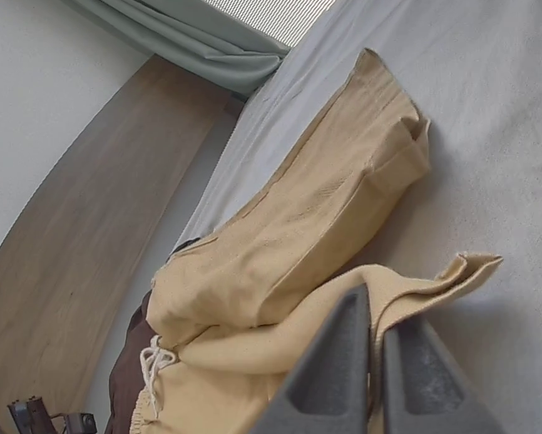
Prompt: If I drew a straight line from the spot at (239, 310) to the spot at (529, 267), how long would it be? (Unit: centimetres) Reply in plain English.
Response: Straight-line distance, the spot at (239, 310) to the spot at (529, 267): 14.3 centimetres.

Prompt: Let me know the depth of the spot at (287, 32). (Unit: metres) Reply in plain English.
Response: The distance from the camera to the spot at (287, 32) is 1.149 metres.

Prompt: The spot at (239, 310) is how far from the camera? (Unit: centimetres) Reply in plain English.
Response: Along the camera's viewing axis, the spot at (239, 310) is 18.5 centimetres out.

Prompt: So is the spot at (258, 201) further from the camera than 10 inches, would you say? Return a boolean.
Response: true

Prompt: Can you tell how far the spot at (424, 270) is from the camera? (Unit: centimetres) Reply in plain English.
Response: In this image, the depth of the spot at (424, 270) is roughly 12.9 centimetres.

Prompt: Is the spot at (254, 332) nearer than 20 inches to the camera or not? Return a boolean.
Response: true

